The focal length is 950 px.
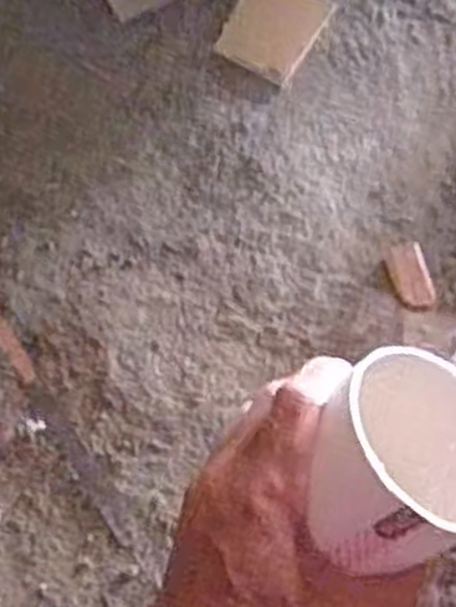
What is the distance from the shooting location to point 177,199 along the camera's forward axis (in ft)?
1.893

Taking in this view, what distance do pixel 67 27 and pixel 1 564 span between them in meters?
0.332

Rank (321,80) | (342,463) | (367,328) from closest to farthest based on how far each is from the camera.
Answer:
(342,463)
(367,328)
(321,80)

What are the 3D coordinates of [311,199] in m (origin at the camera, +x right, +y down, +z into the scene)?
(0.050, -0.062, 0.572)

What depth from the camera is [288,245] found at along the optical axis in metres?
0.564

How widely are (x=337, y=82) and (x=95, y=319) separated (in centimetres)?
20.9

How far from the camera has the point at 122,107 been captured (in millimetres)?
598

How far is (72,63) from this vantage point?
0.612m

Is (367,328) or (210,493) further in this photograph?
(367,328)

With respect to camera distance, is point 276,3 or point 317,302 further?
point 276,3

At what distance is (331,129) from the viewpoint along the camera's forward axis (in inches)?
23.04

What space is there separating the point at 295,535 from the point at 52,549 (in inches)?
7.61

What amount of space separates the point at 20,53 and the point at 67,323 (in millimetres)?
183

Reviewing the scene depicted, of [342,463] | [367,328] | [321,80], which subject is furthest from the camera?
[321,80]

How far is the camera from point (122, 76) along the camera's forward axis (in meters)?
0.605

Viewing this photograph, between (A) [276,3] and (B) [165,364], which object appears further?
(A) [276,3]

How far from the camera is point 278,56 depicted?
600mm

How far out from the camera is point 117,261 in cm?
57.0

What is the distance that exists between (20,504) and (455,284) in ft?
0.898

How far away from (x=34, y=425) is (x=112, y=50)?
239 millimetres

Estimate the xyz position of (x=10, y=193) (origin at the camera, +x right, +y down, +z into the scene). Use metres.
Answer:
(-0.131, -0.066, 0.589)

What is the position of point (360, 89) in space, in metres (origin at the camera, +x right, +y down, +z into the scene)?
(0.083, -0.132, 0.591)

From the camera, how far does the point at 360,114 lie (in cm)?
58.7
